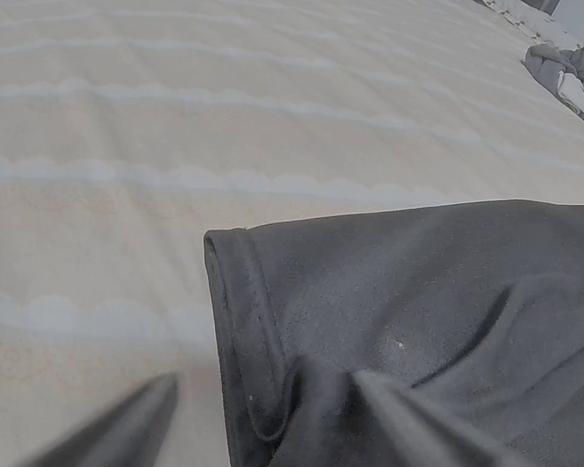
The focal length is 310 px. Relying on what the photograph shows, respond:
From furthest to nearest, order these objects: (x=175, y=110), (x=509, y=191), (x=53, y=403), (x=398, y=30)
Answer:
1. (x=398, y=30)
2. (x=509, y=191)
3. (x=175, y=110)
4. (x=53, y=403)

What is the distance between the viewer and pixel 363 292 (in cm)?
13.1

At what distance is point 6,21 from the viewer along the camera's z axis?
0.730 ft

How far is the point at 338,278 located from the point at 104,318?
0.095 m

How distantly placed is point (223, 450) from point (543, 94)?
2.209 ft

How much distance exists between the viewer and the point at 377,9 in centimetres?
45.7

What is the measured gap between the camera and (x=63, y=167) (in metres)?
0.139

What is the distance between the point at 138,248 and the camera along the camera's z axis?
0.126 m

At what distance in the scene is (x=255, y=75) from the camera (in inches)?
9.06

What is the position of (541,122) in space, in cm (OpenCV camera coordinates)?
(34.0, -14.6, 35.0)

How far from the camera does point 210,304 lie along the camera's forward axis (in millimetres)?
123

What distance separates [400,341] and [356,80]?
0.752 feet

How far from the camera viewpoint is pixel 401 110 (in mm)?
251

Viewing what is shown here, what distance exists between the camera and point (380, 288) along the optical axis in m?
0.135

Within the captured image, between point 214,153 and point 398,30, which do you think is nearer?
point 214,153

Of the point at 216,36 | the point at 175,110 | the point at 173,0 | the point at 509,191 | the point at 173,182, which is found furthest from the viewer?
the point at 173,0

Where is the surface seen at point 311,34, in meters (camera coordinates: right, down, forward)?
(0.025, -0.221, 0.313)

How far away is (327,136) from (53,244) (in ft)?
0.561

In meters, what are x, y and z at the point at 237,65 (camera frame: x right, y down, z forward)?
(-0.043, -0.138, 0.234)

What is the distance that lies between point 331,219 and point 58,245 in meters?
0.127

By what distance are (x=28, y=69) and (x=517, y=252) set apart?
0.373 meters

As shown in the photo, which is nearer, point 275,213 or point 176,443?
point 176,443

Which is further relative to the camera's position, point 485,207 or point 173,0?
point 173,0
